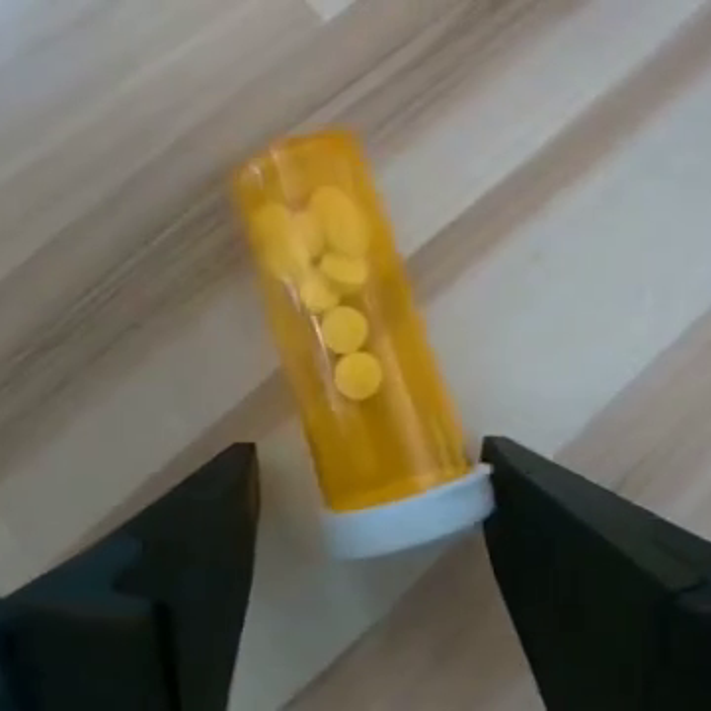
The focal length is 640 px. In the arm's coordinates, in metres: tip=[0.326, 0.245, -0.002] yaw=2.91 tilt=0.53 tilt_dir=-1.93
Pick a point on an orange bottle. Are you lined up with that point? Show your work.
Orange bottle: at (356, 372)
Where the gripper would land: (370, 466)
Gap right in the picture ≈ -0.004 m
Gap up in the picture ≈ 0.014 m
Picture right, in the arm's axes = (cos(yaw), sin(yaw)) = (cos(2.91), sin(2.91)) = (-0.973, 0.230)
Picture up, in the arm's axes = (-sin(yaw), cos(yaw)) = (-0.230, -0.973)
Move = gap right × picture right + gap up × picture up = -0.004 × (-0.973, 0.230) + 0.014 × (-0.230, -0.973) = (0.001, -0.015) m
Target = tip + move = (0.326, 0.245) + (0.001, -0.015) = (0.327, 0.230) m
Distance to move = √(0.001² + (-0.015)²) = 0.015 m
Lined up (within 0.02 m)? 0.015 < 0.02, so yes
